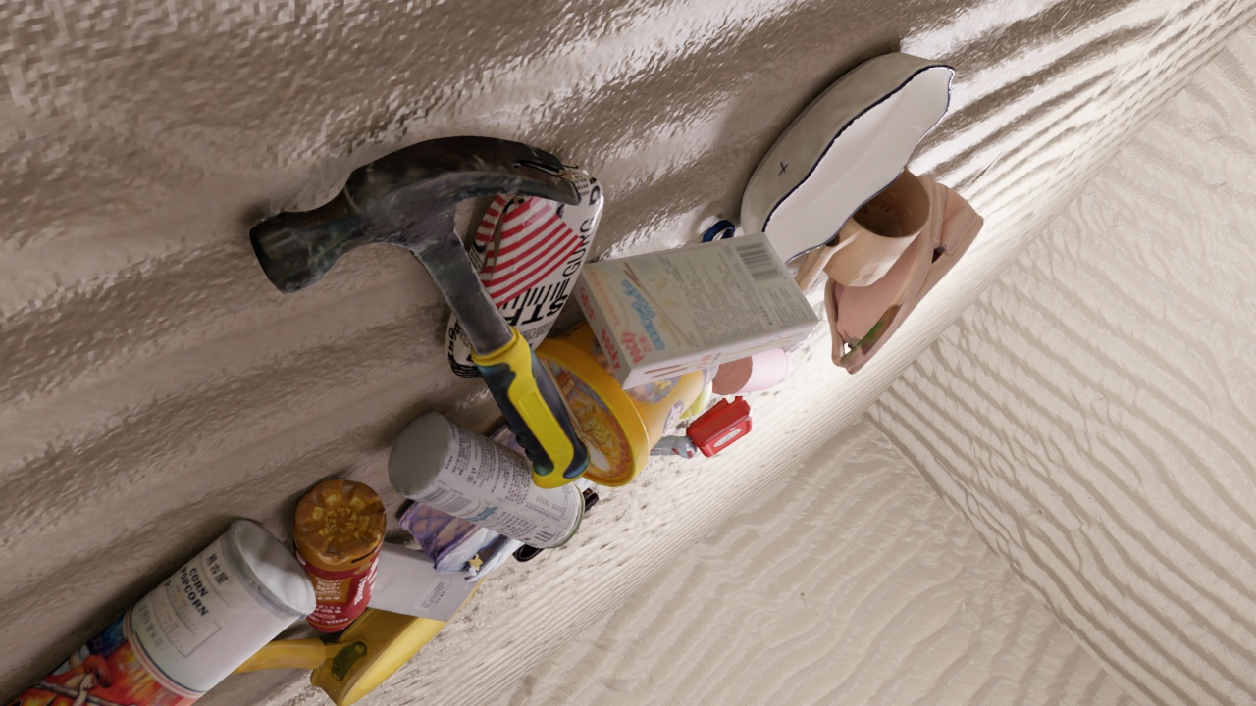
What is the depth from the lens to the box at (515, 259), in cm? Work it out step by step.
Edges: (566, 166), (473, 377)
Physical size across the view ≈ 12.7 cm
Size in pixels = √((566 − 473)² + (377 − 166)²) = 231 px
Focal length ≈ 900 px
Distance = focal length × physical size / size in pixels = 900 × 12.7 / 231 = 49.5 cm
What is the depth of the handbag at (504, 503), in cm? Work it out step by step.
Edges: (411, 422), (563, 544)
Physical size across the view ≈ 16.5 cm
Size in pixels = √((563 − 411)² + (544 − 422)²) = 195 px
Distance = focal length × physical size / size in pixels = 900 × 16.5 / 195 = 76.2 cm
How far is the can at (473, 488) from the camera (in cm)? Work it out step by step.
Edges: (393, 441), (576, 531)
Physical size across the view ≈ 14.3 cm
Size in pixels = √((576 − 393)² + (531 − 441)²) = 204 px
Distance = focal length × physical size / size in pixels = 900 × 14.3 / 204 = 63.1 cm
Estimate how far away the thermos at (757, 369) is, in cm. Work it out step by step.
Edges: (712, 384), (792, 364)
Physical size across the view ≈ 9.6 cm
Size in pixels = √((792 − 712)² + (384 − 364)²) = 82 px
Distance = focal length × physical size / size in pixels = 900 × 9.6 / 82 = 105.4 cm
